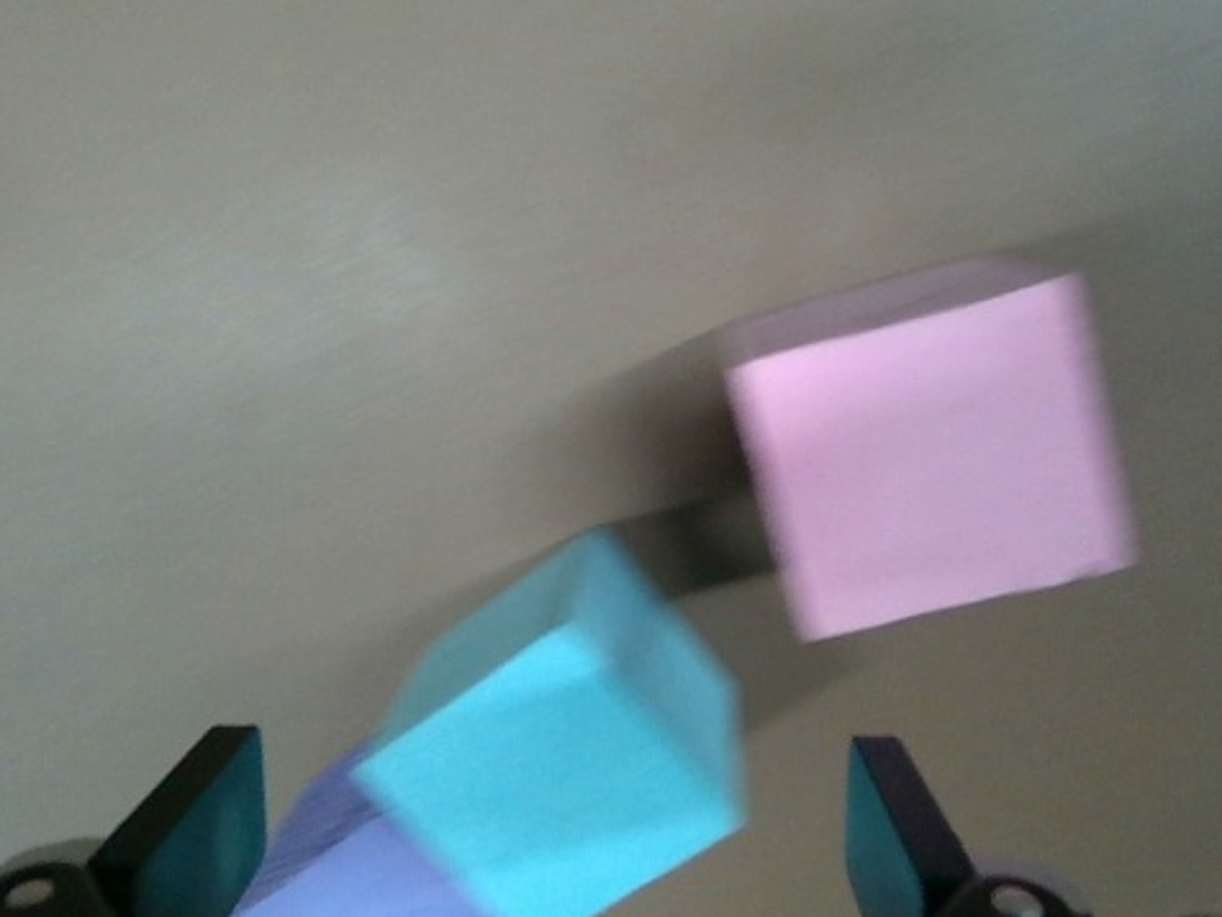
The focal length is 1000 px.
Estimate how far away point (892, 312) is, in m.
0.204
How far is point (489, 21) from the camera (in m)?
0.237
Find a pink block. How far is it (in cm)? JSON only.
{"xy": [922, 414], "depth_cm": 19.1}
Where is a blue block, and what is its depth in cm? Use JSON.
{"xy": [555, 753], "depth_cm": 21.1}
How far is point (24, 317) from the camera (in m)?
0.260
